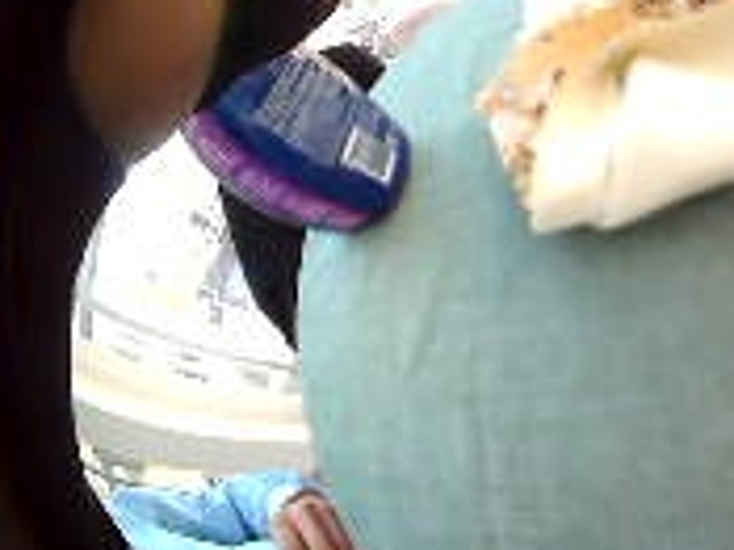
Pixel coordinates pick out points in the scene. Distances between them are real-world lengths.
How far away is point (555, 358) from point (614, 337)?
0.032m

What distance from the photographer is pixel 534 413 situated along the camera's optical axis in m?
0.146

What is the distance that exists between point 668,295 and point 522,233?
9.1 centimetres

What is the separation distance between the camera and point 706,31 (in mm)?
78

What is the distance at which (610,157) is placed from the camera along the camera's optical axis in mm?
108

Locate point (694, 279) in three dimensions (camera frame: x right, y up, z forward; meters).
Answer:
(0.130, -0.004, 0.095)

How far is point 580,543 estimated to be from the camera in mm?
109

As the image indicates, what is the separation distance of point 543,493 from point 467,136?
0.806 feet

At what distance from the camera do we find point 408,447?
21.5 centimetres

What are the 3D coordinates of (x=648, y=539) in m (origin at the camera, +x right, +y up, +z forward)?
(0.096, -0.121, 0.084)

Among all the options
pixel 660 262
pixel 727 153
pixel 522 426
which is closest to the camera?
pixel 727 153

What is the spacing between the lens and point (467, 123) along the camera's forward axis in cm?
25.4

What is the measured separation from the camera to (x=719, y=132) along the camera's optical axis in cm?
7.4

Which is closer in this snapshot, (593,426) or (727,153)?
(727,153)

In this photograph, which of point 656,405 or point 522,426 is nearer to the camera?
point 656,405

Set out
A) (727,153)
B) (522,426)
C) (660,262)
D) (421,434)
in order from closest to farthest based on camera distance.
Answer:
(727,153) < (660,262) < (522,426) < (421,434)

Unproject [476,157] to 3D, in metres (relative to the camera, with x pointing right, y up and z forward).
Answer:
(0.074, 0.085, 0.231)

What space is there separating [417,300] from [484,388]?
0.272ft

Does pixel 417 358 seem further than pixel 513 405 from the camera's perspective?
Yes

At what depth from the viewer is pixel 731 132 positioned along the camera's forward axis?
7.0 cm

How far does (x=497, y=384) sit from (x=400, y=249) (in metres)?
0.135

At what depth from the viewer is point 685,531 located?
72 mm

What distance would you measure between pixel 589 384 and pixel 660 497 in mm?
63
